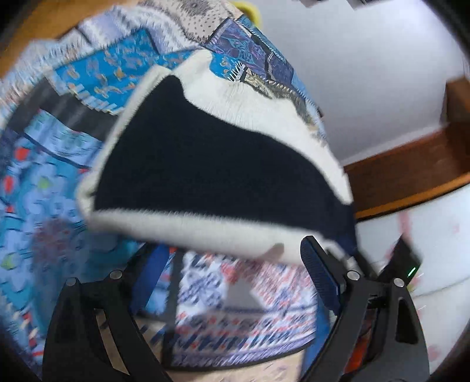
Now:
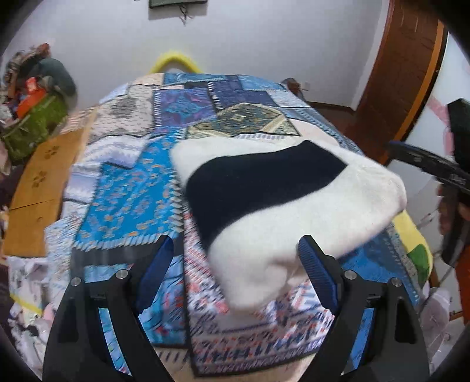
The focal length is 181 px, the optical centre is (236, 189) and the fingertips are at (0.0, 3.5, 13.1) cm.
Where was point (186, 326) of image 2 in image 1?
[172, 285]
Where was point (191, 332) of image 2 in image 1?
[179, 298]
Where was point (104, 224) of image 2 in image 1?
[107, 77]
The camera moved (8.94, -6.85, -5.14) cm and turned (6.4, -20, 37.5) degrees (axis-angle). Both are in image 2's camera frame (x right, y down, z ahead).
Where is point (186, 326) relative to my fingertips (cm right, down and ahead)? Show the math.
Match in image 1: (172, 285)
Lens distortion: too large to triangulate
Depth ≈ 13.9 cm
Right of the camera ≈ -5.0 cm
Down from the camera ≈ 13.8 cm
From the fingertips = (right, down, depth) − fingertips = (-5.0, 13.8, 13.9) − (0.0, 3.5, 13.1) = (-5.0, 10.3, 0.8) cm
Is that point where the fingertips would close? no
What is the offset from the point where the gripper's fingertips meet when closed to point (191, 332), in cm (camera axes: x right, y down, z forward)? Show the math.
Match in image 1: (179, 298)
Lens distortion: too large to triangulate
Depth ≈ 13.3 cm
Right of the camera ≈ -4.4 cm
Down from the camera ≈ 14.1 cm
From the fingertips = (right, down, depth) − fingertips = (-4.4, 14.1, 13.3) − (0.0, 3.5, 13.1) = (-4.4, 10.6, 0.2) cm
Is that point where the fingertips would close? no
